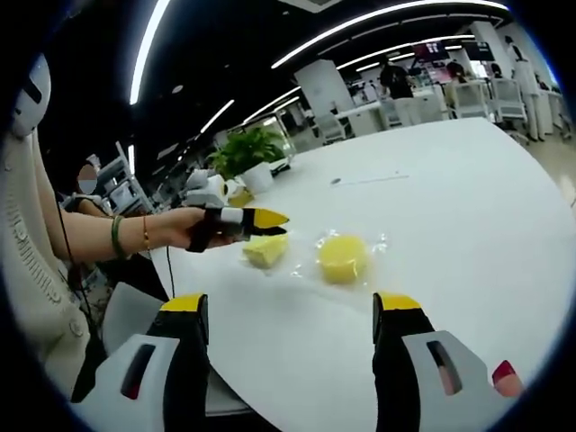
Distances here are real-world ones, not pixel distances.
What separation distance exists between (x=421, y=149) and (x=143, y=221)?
765 millimetres

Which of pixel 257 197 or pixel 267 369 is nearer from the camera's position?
pixel 267 369

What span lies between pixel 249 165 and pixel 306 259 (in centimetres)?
62.6

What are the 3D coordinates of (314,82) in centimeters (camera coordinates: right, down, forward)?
(71.5, -368.6, 443.7)

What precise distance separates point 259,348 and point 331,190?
1.533ft

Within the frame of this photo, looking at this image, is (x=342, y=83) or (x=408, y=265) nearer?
(x=408, y=265)

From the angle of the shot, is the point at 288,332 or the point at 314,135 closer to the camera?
the point at 288,332

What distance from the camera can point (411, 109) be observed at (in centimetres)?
194.3

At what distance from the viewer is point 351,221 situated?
1.270 ft

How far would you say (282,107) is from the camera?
15.798 ft

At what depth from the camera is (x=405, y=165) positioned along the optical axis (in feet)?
1.551

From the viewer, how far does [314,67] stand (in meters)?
4.216

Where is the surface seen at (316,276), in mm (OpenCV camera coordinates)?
(45, 107, 305)

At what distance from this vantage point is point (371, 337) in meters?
0.171

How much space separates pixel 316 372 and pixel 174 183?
19.744 ft

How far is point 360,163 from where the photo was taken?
0.645m

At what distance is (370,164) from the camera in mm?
597
